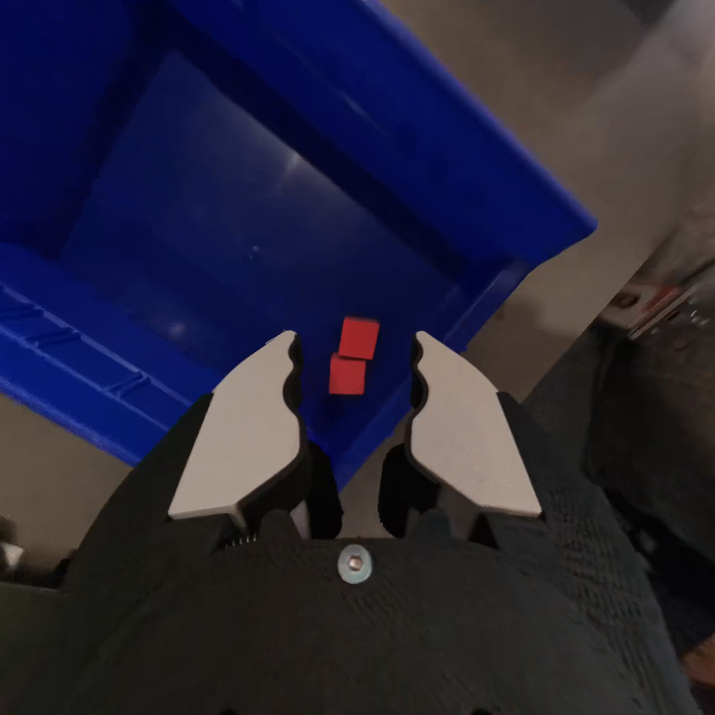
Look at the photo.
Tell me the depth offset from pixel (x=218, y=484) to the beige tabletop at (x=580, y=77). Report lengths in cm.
The beige tabletop at (x=580, y=77) sits deeper in the scene than pixel (x=218, y=484), by 12.9 centimetres.
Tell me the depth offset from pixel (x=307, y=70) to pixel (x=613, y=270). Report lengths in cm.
Pixel (x=613, y=270) sits deeper in the scene than pixel (x=307, y=70), by 7.2 centimetres.
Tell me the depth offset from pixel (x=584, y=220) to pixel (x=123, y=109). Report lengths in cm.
Pixel (x=123, y=109) sits deeper in the scene than pixel (x=584, y=220), by 7.3 centimetres.
